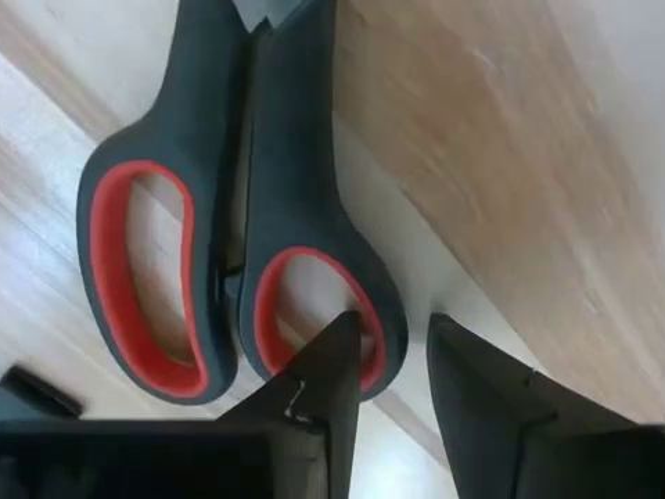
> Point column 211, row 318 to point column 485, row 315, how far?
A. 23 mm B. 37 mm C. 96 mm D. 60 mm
D.
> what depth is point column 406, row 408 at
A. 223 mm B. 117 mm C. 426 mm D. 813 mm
B.
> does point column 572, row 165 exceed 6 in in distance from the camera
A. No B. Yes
A.
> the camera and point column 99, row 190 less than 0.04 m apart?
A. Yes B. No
B.
